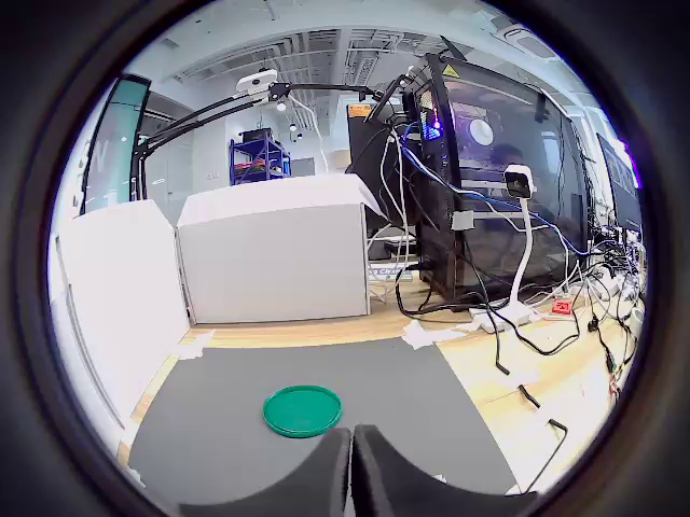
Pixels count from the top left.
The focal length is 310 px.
Q: Tell me the distance from the viewpoint to the spot at column 401, row 131.
A: 0.540 m
Q: Tell me how far into the scene the spot at column 275, row 321 sits, measured from the camera.
A: 0.523 m
Q: Tell me the distance from the viewpoint to the spot at column 332, row 37.
A: 2.475 m
Q: Need depth of the spot at column 523, row 424 from the camera.
A: 0.197 m
Q: What's the camera depth reading for the spot at column 538, row 148?
A: 0.418 m
Q: farther from camera: the spot at column 198, row 431 than the spot at column 564, row 332? Write 1 for yes and 0 for no.
A: 0
Q: What's the distance between the spot at column 275, row 321 and the spot at column 401, row 131?
A: 0.432 m
